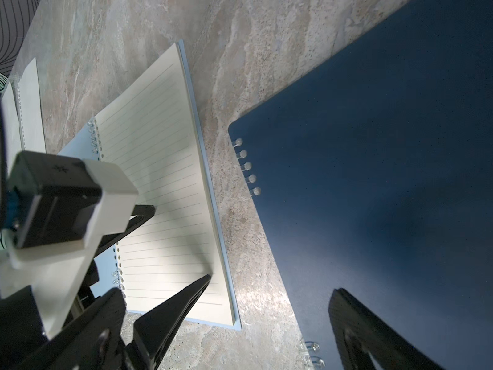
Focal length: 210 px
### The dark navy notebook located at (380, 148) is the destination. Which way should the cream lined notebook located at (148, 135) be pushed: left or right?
Right.

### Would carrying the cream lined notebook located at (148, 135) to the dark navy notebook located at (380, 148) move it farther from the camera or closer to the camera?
Closer.

